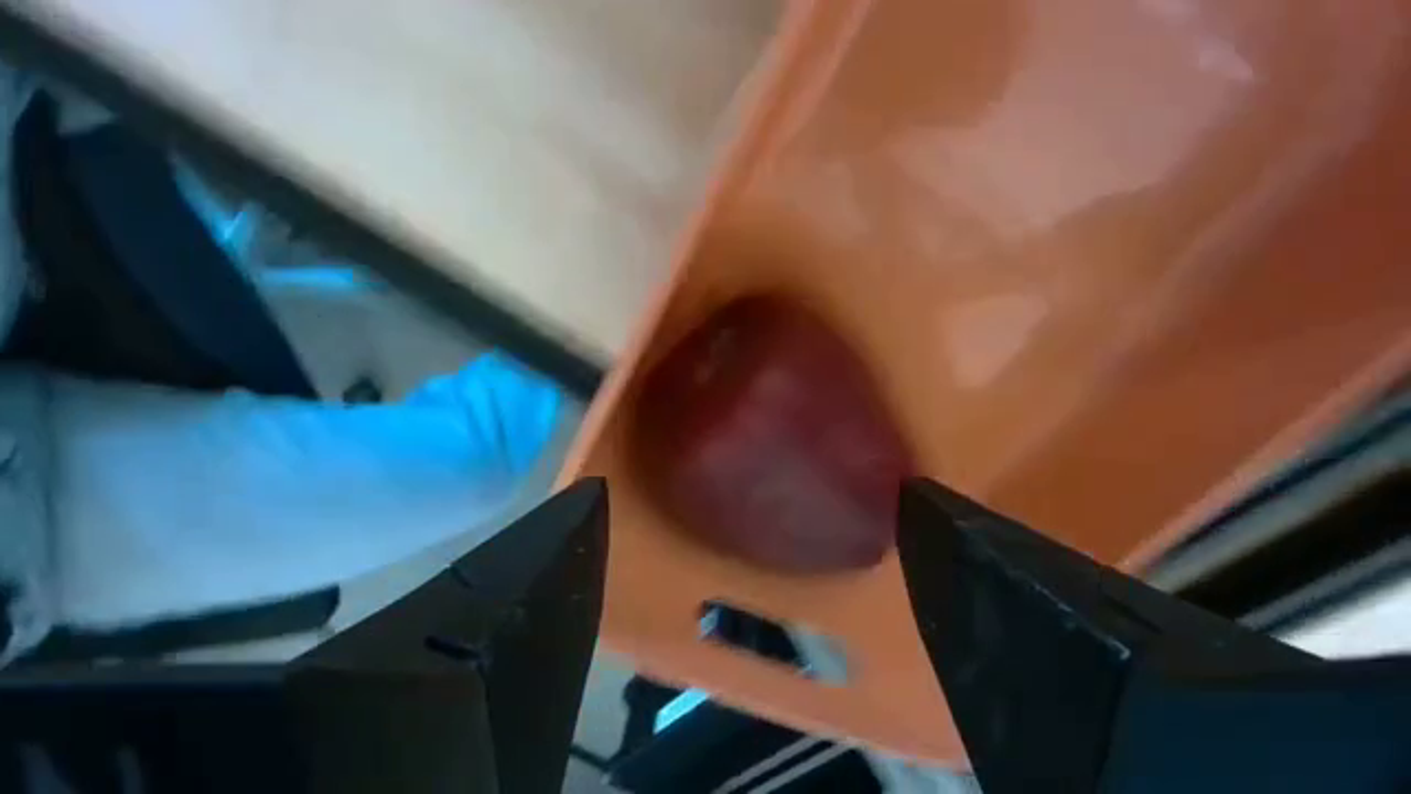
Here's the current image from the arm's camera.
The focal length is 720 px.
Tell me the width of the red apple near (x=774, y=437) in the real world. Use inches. 3.0 inches
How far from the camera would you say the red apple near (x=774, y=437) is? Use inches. 6.5 inches
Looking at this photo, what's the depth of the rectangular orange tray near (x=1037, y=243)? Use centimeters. 18.3 centimeters
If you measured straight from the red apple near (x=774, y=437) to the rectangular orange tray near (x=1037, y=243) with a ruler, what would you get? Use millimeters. 87 millimeters
